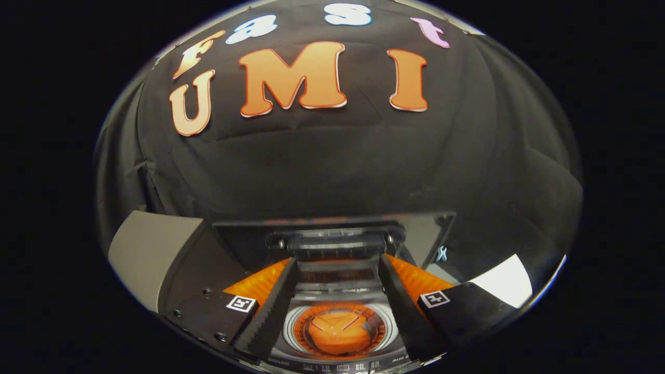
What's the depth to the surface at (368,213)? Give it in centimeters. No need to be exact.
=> approx. 74 centimeters
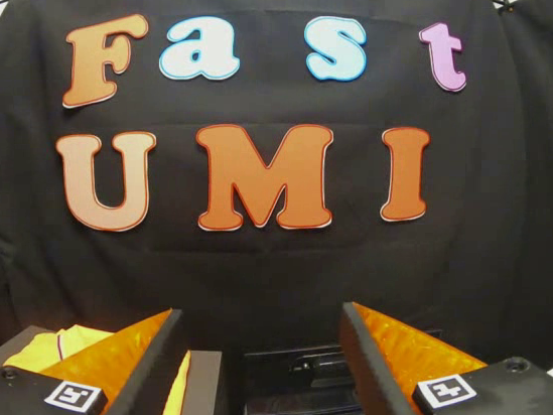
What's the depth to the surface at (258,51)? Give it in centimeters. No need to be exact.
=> approx. 83 centimeters
